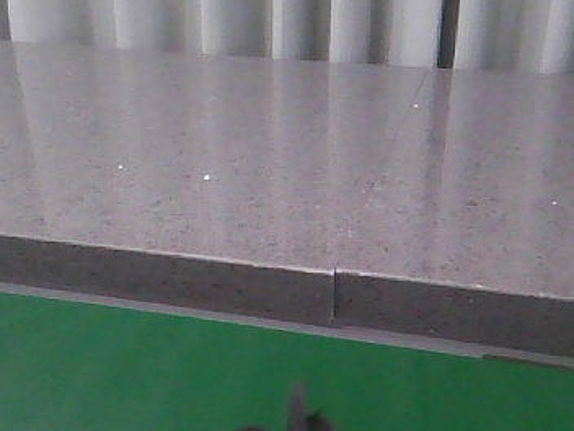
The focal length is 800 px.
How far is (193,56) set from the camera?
3.822ft

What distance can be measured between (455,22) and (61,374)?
82.1 cm

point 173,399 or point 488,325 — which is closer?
point 173,399

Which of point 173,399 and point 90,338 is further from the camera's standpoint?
point 90,338

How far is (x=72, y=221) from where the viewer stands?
2.050 feet

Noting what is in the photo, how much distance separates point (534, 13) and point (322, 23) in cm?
28.5

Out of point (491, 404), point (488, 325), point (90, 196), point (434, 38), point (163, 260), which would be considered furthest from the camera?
point (434, 38)

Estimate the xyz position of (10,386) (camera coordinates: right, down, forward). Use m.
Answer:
(-0.162, 0.100, 0.465)

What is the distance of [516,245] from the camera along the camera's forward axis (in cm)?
59.1

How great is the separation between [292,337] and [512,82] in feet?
2.136

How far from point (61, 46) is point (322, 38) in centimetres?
38.8

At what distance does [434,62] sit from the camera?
44.51 inches

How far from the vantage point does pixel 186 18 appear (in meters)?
1.188

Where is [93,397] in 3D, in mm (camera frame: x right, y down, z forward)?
(-111, 105, 456)

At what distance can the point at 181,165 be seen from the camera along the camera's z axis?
0.745 m

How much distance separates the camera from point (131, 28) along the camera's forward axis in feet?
3.931

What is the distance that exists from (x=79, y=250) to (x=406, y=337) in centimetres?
24.7

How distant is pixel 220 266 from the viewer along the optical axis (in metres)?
0.566

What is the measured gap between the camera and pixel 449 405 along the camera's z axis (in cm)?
45.1

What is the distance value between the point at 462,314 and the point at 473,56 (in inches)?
25.86

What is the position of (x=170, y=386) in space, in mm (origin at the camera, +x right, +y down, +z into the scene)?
(-69, 100, 466)

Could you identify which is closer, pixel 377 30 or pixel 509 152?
pixel 509 152

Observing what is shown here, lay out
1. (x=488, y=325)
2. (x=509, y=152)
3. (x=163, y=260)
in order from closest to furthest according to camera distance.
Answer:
1. (x=488, y=325)
2. (x=163, y=260)
3. (x=509, y=152)
